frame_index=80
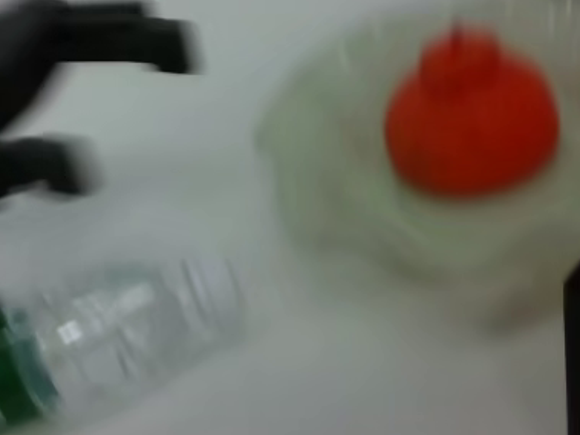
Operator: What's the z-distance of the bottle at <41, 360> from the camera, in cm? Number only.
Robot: 37.6
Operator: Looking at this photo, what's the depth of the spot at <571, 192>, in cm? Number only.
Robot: 42.6
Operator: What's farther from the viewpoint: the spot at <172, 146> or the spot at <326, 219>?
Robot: spot at <172, 146>
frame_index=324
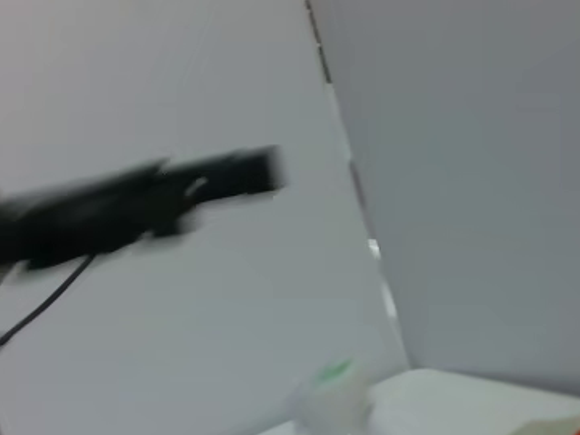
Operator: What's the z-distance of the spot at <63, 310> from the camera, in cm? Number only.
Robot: 87.2
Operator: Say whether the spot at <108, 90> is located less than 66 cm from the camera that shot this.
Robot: no
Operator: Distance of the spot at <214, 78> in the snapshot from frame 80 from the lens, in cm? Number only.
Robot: 56.9
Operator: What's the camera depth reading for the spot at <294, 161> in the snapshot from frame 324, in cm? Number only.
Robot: 96.0
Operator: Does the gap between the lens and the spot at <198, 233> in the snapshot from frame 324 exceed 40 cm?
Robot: yes
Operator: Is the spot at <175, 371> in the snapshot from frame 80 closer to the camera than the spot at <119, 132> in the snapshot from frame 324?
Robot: yes
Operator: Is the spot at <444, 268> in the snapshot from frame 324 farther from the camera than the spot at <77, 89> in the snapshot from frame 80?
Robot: yes
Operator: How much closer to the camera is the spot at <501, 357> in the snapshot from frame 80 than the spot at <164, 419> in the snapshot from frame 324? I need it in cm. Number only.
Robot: 53.4
